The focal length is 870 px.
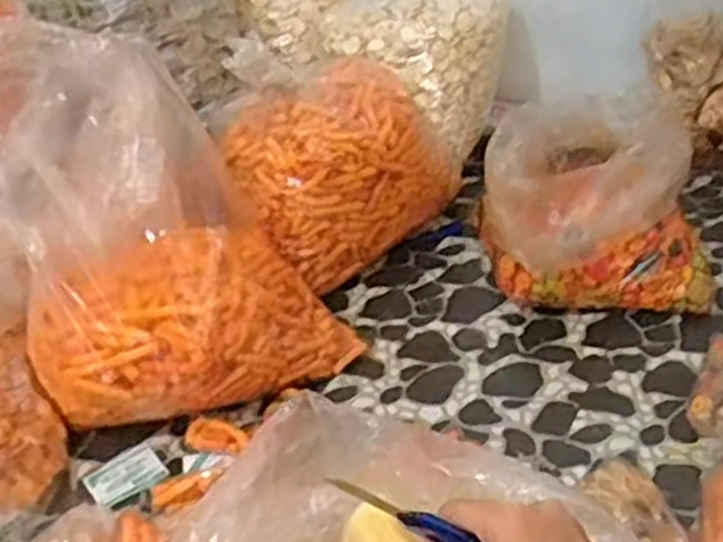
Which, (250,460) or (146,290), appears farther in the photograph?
(146,290)

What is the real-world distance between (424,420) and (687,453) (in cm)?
36.6

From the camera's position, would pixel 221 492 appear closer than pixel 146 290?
Yes

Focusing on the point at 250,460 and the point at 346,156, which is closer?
the point at 250,460

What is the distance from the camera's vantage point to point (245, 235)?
4.413ft

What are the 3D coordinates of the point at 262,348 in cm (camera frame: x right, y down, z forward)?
(-12.4, 10.8, 125.2)

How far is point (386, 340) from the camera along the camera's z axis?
137.4 centimetres

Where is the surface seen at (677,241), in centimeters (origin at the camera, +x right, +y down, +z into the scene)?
(46.9, -4.5, 123.0)

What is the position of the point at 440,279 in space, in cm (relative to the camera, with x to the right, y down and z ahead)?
(14.0, 1.5, 147.7)

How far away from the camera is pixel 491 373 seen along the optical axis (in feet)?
4.121

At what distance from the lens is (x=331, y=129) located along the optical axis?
1.368 metres

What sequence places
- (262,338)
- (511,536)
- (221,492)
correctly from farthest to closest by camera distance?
(262,338) → (221,492) → (511,536)

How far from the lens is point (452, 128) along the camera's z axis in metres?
1.666

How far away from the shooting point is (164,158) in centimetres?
121.7

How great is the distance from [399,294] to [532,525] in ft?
3.521

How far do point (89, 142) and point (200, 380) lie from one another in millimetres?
340

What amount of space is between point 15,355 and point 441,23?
876 millimetres

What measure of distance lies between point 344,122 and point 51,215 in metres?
0.420

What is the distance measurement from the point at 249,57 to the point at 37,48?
27.0cm

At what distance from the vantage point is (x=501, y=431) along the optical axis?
116.0 centimetres

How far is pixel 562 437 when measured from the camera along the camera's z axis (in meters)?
1.115

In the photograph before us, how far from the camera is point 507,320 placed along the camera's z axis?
1.343 m

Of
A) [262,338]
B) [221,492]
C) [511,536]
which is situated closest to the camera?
[511,536]
